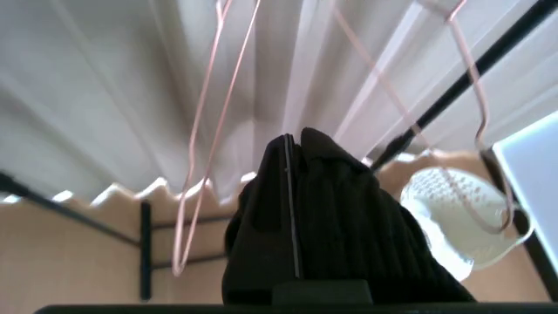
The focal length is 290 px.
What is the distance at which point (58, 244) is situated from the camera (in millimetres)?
1182

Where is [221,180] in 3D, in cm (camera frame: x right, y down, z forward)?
(-22.7, 10.1, 115.8)

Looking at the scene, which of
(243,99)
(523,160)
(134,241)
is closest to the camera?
(243,99)

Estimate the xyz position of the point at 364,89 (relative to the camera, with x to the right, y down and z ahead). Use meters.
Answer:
(0.246, -0.189, 0.817)

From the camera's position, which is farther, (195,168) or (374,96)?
(195,168)

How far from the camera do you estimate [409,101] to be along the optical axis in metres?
0.930

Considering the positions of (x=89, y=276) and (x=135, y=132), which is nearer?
(x=135, y=132)

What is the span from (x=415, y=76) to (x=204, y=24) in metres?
0.605

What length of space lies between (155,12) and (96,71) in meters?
0.220

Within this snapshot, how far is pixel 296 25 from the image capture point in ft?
1.895

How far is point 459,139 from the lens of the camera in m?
1.372

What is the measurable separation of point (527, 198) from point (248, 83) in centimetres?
146.2

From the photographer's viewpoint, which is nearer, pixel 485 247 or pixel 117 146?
pixel 117 146

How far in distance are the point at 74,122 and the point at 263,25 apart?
573 mm

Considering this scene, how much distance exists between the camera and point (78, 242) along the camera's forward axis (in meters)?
1.193

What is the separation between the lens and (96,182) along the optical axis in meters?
1.150

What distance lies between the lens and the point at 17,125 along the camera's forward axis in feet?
2.452

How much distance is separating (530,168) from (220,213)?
1.459m

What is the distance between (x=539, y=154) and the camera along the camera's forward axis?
1.300 meters

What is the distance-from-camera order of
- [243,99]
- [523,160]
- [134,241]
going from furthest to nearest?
[523,160], [134,241], [243,99]

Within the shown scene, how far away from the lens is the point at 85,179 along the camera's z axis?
110.1 centimetres

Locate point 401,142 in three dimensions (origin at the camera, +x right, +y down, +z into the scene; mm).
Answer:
(251, -27, 587)

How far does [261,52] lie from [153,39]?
239mm
